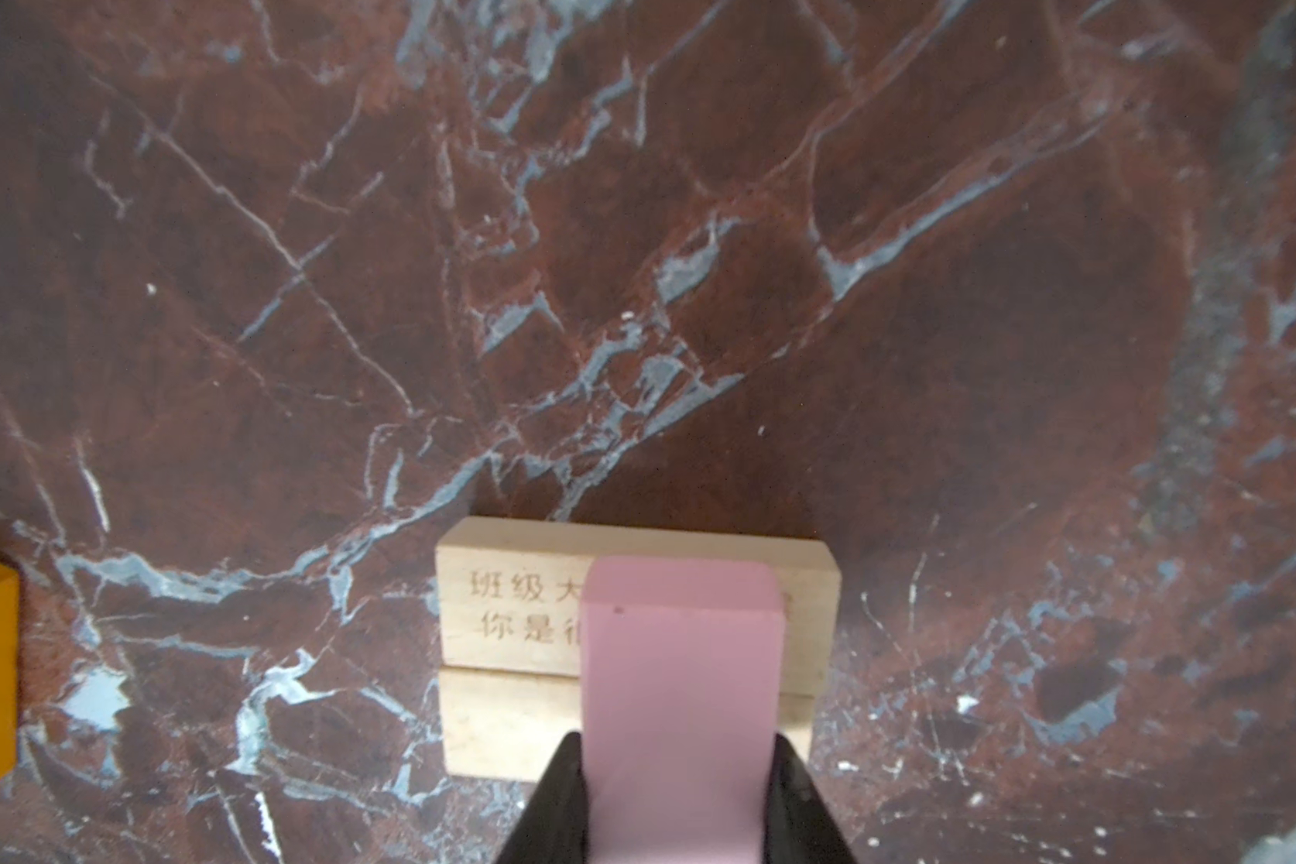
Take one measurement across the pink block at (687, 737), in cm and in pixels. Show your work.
Real size ≈ 2.9 cm
Edge pixels: (582, 737), (773, 737)
Size in pixels = 773 − 582 = 191 px
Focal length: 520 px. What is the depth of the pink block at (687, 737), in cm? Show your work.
Depth = focal length × real size ÷ size in pixels = 520 × 2.9 ÷ 191 = 7.9 cm
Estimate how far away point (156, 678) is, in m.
0.128
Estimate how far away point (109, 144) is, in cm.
9.7
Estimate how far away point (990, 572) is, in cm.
10.7
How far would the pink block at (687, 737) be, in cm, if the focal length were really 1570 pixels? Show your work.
Depth = focal length × real size ÷ size in pixels = 1570 × 2.9 ÷ 191 = 23.8 cm
